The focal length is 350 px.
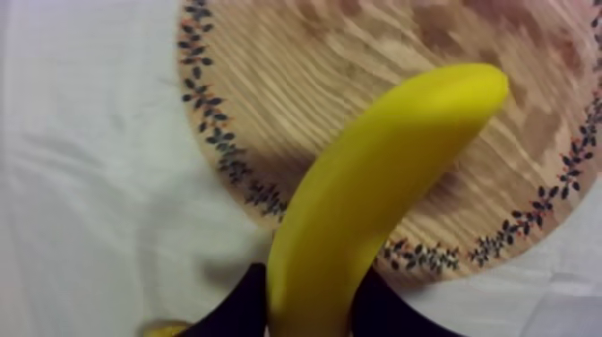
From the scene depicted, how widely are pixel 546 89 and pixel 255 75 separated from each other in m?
0.219

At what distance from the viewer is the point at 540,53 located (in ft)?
0.645

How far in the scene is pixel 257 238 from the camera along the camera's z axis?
292 millimetres

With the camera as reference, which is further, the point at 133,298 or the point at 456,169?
the point at 133,298

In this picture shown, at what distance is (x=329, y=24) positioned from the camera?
229mm

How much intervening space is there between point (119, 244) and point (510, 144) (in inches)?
15.30

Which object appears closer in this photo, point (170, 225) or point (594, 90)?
point (594, 90)

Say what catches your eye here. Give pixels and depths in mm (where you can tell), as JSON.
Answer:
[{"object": "wooden board", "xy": [358, 54], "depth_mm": 230}, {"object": "banana", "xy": [385, 179]}]

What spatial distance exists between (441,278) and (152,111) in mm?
282

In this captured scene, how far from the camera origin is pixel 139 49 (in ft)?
0.906

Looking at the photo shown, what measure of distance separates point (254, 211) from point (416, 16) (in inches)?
7.64

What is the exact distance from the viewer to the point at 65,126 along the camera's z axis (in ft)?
1.063

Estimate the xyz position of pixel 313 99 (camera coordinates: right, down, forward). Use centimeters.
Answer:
(0.9, -5.2, 24.5)

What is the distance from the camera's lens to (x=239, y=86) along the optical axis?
0.257 metres

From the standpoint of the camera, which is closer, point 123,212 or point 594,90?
point 594,90

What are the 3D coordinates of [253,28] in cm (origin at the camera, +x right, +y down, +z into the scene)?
(-3.6, -10.7, 24.3)

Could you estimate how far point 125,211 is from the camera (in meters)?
0.327

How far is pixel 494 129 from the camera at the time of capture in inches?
8.67
